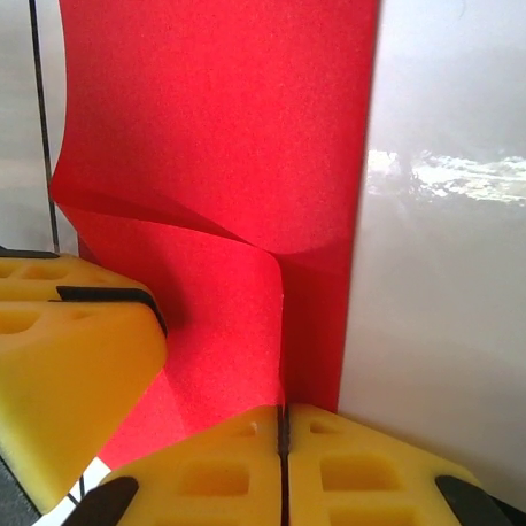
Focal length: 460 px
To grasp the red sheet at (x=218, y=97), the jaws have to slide left.
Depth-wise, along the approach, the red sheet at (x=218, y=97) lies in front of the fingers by 0.024 m.
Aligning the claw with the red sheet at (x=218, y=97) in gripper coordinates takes 0.013 m to the left and 0.062 m up.
